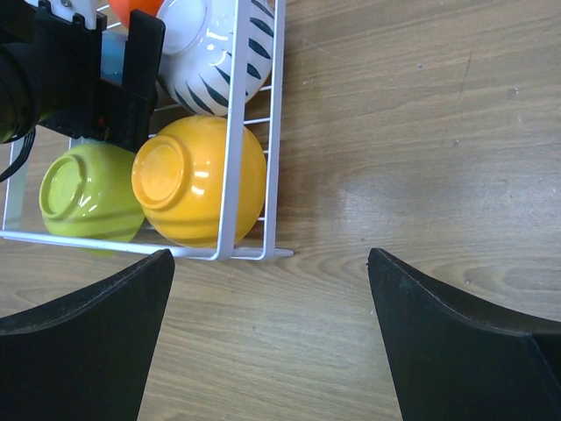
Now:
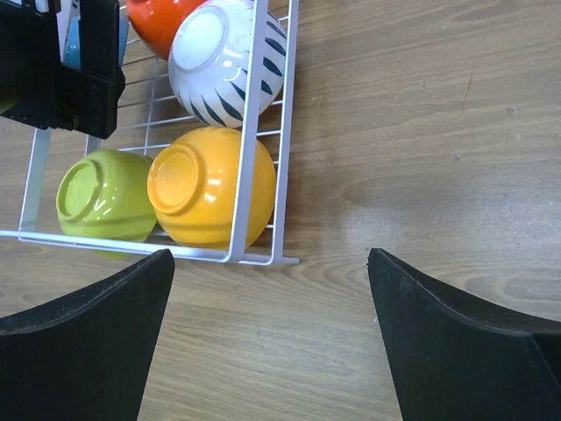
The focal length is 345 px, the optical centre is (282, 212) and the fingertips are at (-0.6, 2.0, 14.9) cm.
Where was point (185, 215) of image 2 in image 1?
[172, 210]
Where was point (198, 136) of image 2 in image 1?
[183, 126]
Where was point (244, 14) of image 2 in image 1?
out of view
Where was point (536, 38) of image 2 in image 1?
[540, 12]
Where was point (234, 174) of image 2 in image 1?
[221, 165]
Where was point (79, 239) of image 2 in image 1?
[65, 238]
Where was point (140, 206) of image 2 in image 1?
[127, 201]
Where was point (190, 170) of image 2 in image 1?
[176, 163]
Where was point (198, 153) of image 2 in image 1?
[183, 144]
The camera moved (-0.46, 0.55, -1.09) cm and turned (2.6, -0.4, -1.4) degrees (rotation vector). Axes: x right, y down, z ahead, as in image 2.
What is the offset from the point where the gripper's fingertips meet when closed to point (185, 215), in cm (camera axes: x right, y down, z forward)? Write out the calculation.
In image 1: (172, 210)
Lens distortion: small
Corrected for the turn = (172, 210) rotated by (-2.6, 0.4, 1.4) degrees = (174, 223)
Parallax in x = 174 - 185 = -11 px
Pixels from centre = 174 - 282 = -108 px
Depth = (focal length * move right - pixels from centre * move ahead) / parallax = (345 * (-0.46) - (-108) * (-1.09)) / (-11) = (-158.7 - 117.72) / (-11) = -276.42 / (-11) = 25.1 cm
Right of the camera = (x - centre x) * depth / focal length = (185 - 282) * 25.1 / 345 = -7.1 cm
Down from the camera = (y - centre y) * depth / focal length = (215 - 212) * 25.1 / 345 = 0.2 cm
From the fingertips = (right, down, depth) - fingertips = (-7.1, 0.2, 25.1) - (-0.6, 2.0, 14.9) = (-6.5, -1.8, 10.2) cm
Would closing now pinch that exact spot? no
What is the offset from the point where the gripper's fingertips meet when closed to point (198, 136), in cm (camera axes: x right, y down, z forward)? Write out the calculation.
In image 1: (183, 126)
Lens distortion: small
Corrected for the turn = (183, 126) rotated by (-2.6, 0.4, 1.4) degrees = (189, 140)
Parallax in x = 189 - 198 = -9 px, too small to triangulate
Depth ≈ 26.5 cm
Right of the camera = (x - centre x) * depth / focal length = (198 - 282) * 26.5 / 345 = -6.5 cm
Down from the camera = (y - centre y) * depth / focal length = (136 - 212) * 26.5 / 345 = -5.8 cm
From the fingertips = (right, down, depth) - fingertips = (-6.5, -5.8, 26.5) - (-0.6, 2.0, 14.9) = (-5.9, -7.8, 11.6) cm
Would closing now pinch that exact spot? no
